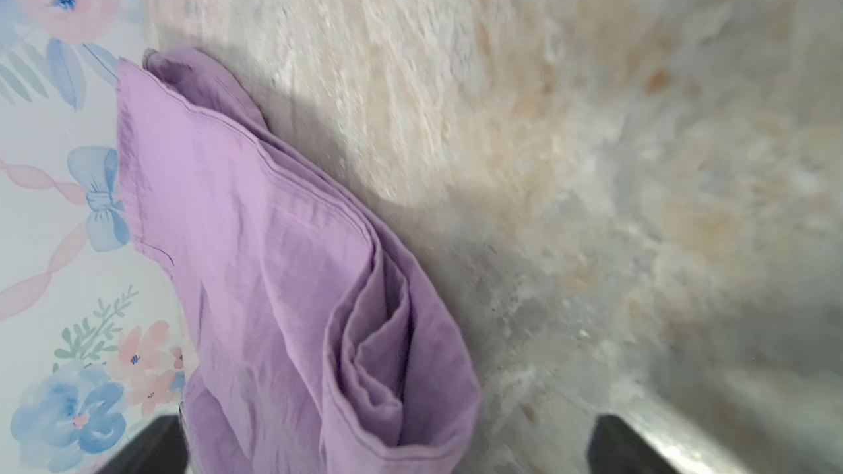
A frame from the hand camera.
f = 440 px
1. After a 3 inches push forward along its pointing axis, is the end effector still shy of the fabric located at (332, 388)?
No
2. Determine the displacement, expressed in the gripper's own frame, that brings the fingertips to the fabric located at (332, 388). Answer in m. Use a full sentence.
In the end effector's own frame, reaching the fabric located at (332, 388) takes a move of 0.020 metres left, 0.020 metres down and 0.030 metres forward.
